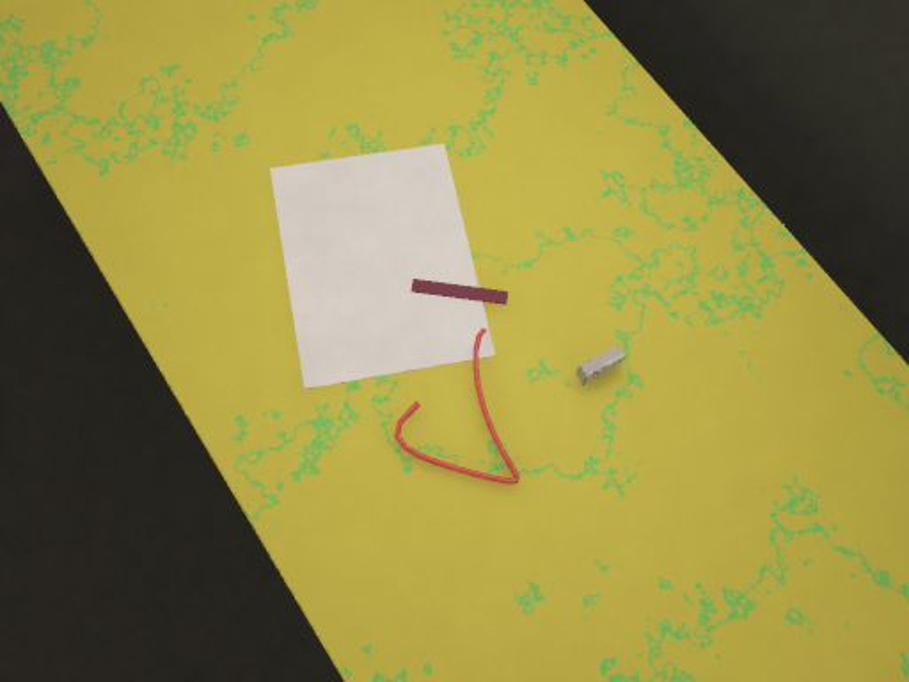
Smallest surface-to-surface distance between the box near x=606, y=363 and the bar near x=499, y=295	12cm
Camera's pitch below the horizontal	67°
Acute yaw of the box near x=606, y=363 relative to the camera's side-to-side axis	29°
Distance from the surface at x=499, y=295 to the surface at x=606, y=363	15cm
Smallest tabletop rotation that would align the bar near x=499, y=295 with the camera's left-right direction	7°
